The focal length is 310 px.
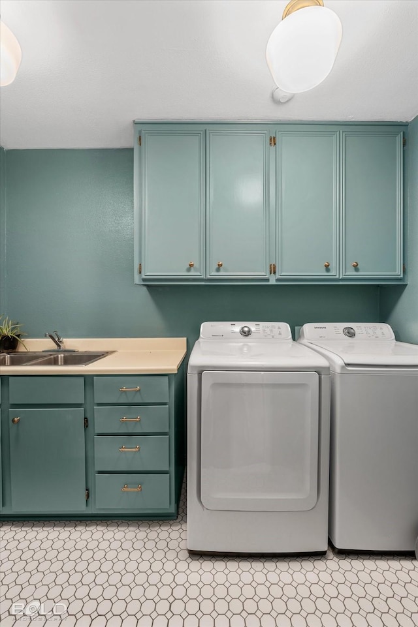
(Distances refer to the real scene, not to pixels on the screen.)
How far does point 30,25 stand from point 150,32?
50 centimetres

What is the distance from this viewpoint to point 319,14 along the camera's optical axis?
3.15 feet

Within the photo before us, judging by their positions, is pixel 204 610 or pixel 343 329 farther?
pixel 343 329

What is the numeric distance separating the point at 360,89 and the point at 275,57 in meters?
1.00

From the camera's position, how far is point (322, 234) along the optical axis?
6.68 feet

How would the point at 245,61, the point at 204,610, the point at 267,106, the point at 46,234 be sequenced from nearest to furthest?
1. the point at 204,610
2. the point at 245,61
3. the point at 267,106
4. the point at 46,234

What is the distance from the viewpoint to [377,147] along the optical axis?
2.03m

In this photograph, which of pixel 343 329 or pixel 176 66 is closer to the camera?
pixel 176 66

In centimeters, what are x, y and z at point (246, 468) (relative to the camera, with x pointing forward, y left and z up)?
(149, -18, -75)

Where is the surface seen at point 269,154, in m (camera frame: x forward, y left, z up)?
(2.01, -0.39, 1.03)

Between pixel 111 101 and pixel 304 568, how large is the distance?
2.70 metres

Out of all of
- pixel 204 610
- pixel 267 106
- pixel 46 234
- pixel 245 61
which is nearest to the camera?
pixel 204 610

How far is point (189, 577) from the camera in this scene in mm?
1408

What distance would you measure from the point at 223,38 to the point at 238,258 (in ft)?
3.59

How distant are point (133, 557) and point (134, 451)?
475 mm

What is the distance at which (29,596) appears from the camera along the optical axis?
1.31m

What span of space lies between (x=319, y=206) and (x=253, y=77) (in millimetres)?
830

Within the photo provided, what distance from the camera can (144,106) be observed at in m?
1.88

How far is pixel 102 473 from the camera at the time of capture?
5.66 ft

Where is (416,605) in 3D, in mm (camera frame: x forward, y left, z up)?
(1283, -862, -1216)

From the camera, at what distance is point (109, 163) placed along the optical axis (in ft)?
7.72

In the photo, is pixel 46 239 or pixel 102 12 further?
pixel 46 239

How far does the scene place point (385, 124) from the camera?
2025mm
